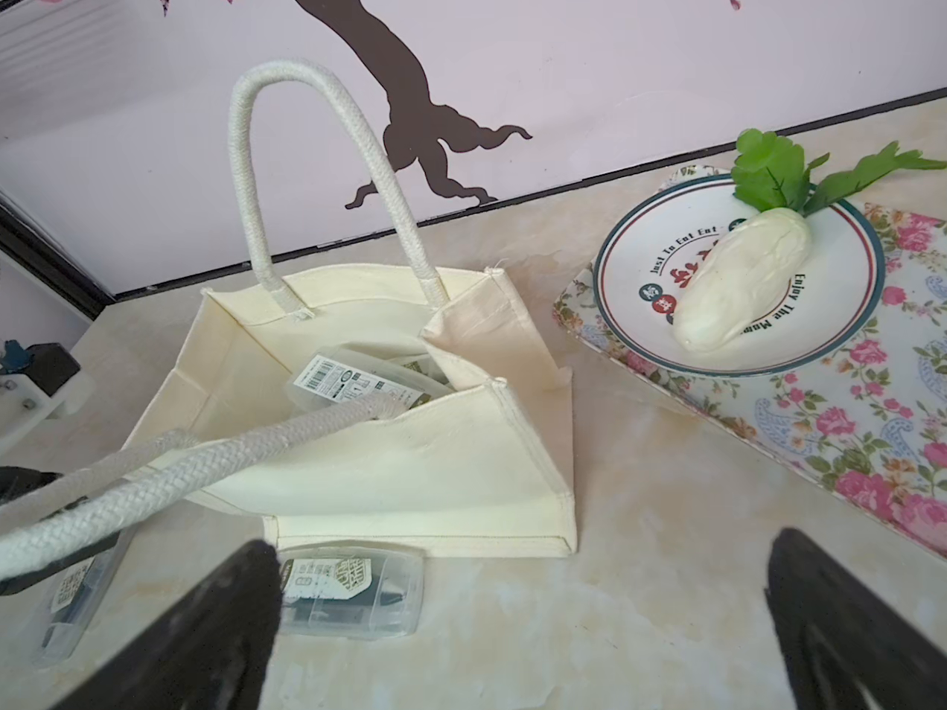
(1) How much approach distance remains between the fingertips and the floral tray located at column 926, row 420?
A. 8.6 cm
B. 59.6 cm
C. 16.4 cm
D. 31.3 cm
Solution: C. 16.4 cm
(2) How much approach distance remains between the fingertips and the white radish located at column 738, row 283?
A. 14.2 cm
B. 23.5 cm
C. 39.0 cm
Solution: B. 23.5 cm
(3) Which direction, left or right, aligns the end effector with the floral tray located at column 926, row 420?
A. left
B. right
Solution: B. right
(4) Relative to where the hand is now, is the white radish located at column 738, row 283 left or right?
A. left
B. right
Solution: B. right
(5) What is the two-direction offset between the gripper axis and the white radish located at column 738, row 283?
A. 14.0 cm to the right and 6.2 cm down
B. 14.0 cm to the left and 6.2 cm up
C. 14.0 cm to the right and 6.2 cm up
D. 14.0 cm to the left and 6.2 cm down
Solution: A. 14.0 cm to the right and 6.2 cm down
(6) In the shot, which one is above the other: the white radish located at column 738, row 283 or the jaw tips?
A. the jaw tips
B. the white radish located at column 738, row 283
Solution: B. the white radish located at column 738, row 283
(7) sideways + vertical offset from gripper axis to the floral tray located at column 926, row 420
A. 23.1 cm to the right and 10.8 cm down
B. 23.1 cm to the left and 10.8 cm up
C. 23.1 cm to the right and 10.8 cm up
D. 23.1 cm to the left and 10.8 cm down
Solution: A. 23.1 cm to the right and 10.8 cm down
